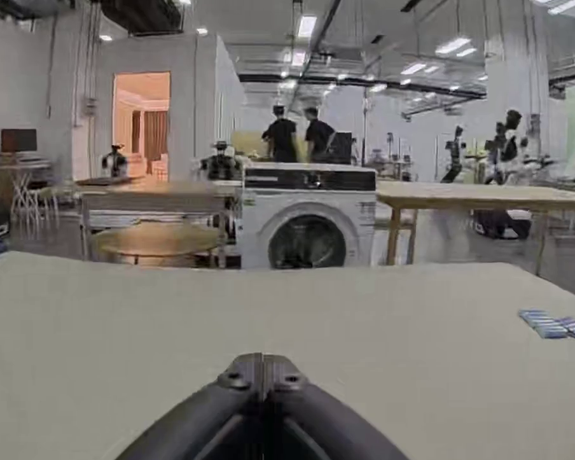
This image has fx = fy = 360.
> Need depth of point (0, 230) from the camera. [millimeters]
Approx. 2940 mm
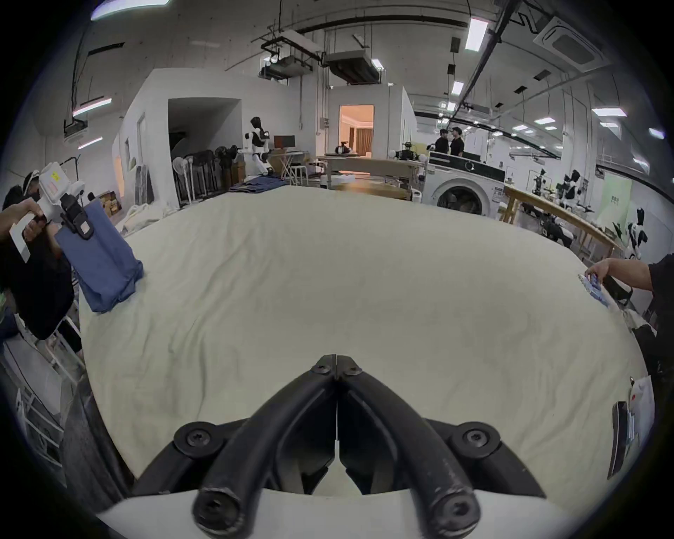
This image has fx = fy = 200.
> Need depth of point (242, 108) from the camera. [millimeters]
Approx. 3402 mm
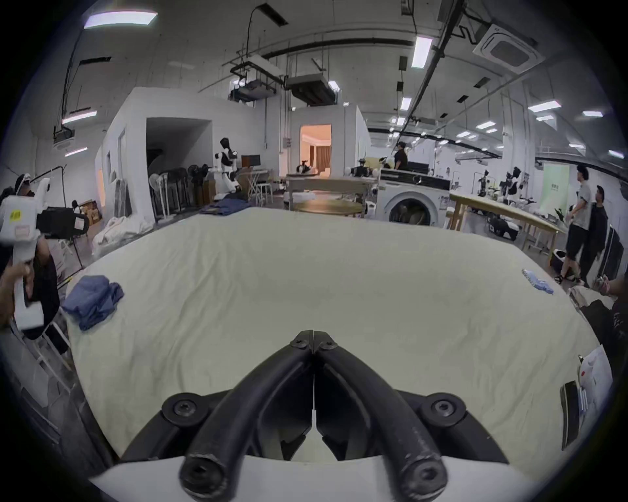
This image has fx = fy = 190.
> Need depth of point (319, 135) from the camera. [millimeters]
Approx. 5986 mm
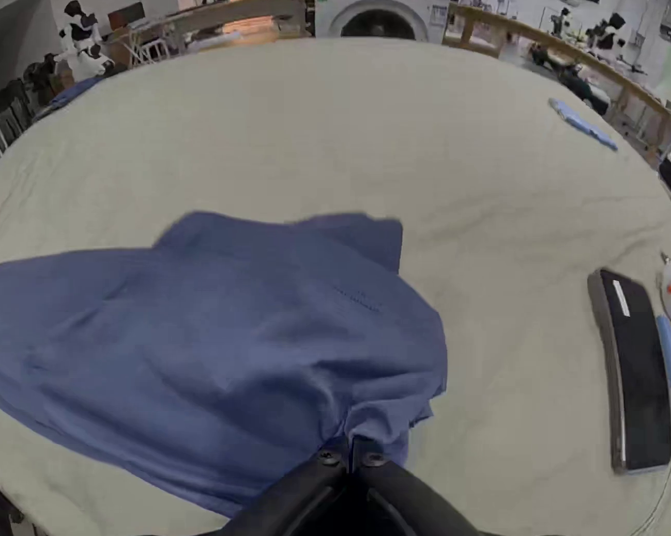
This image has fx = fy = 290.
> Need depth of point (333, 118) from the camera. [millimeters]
Approx. 314 mm
